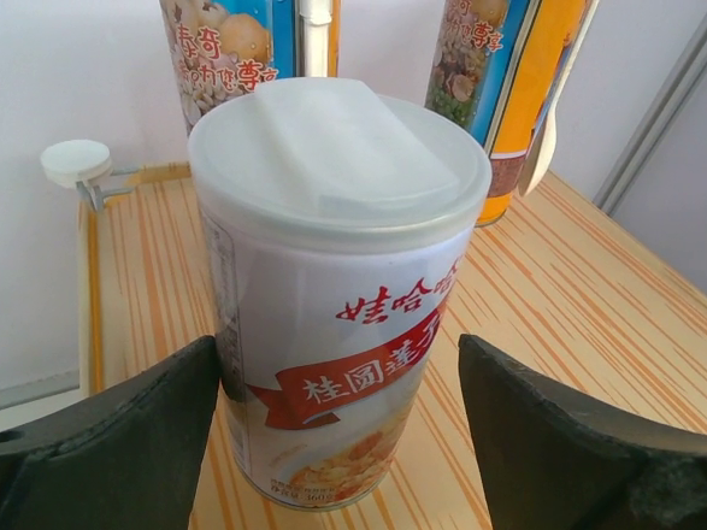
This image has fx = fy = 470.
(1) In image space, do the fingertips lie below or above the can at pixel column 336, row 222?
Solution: In the photo, the fingertips are below the can at pixel column 336, row 222.
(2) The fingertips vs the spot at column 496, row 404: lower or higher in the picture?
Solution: The fingertips are higher in the picture.
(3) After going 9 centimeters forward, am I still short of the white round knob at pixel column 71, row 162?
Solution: Yes
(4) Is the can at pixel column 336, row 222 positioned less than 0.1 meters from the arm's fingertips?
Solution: Yes
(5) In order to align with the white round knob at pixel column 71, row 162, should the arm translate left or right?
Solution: Confirmed: left.
